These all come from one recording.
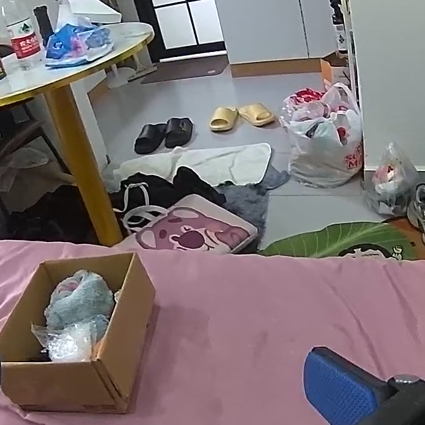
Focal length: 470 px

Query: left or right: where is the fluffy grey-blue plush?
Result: Left.
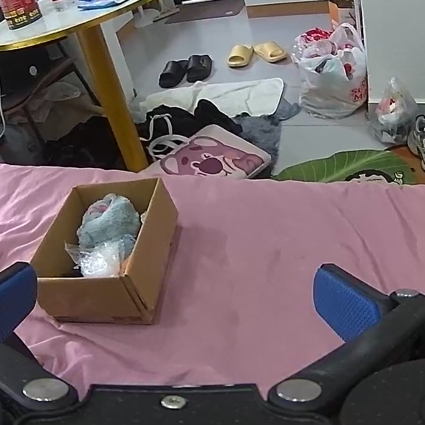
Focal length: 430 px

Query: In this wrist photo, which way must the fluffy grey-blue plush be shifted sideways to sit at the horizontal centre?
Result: Right.
